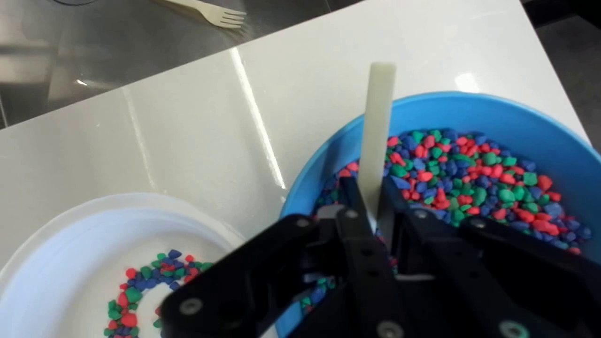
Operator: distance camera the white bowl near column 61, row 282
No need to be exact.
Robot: Approximately 0.20 m
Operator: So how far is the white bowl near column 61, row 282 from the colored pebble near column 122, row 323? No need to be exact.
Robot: Approximately 0.05 m
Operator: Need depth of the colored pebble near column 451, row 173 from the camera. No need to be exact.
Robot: Approximately 0.19 m
